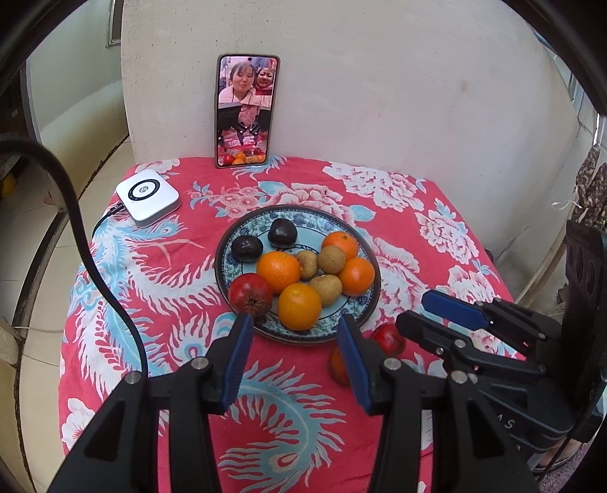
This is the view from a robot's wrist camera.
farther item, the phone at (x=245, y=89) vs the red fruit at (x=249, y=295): the phone
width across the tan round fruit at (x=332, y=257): 22 mm
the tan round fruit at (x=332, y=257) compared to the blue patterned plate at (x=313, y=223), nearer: the tan round fruit
